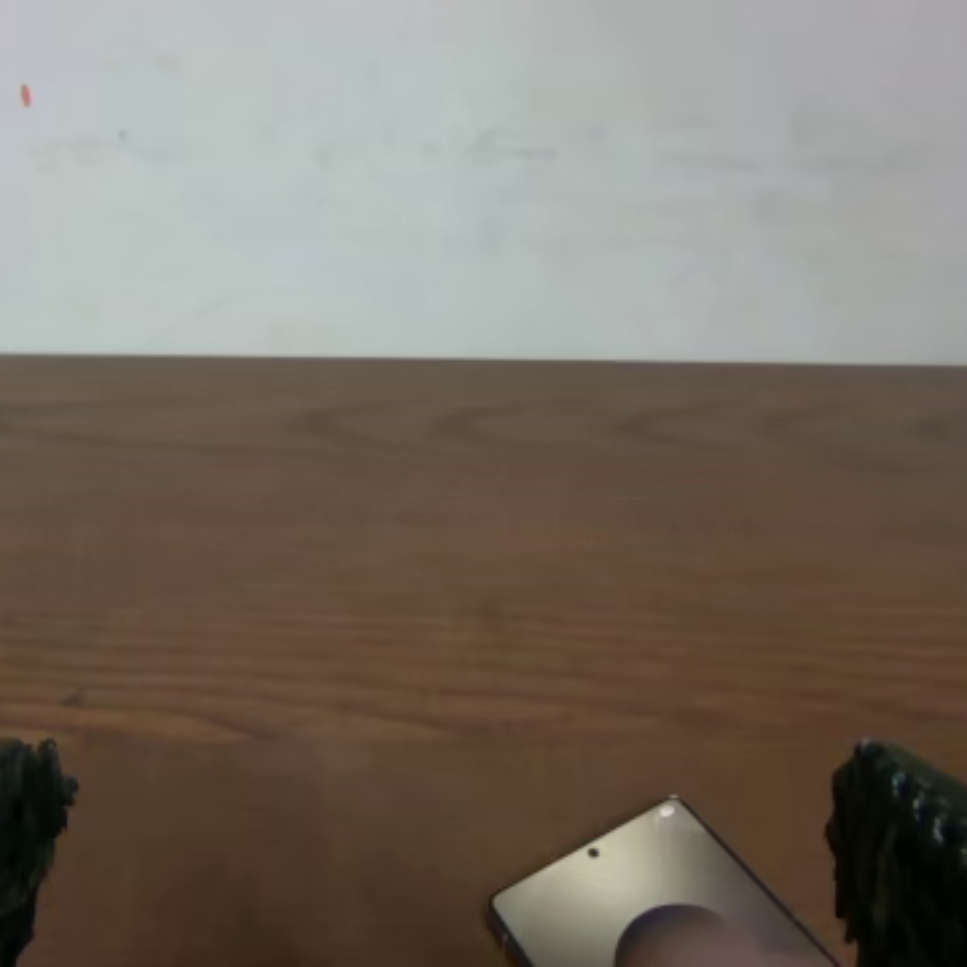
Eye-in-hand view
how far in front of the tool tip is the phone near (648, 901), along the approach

Approx. 10.5 cm.

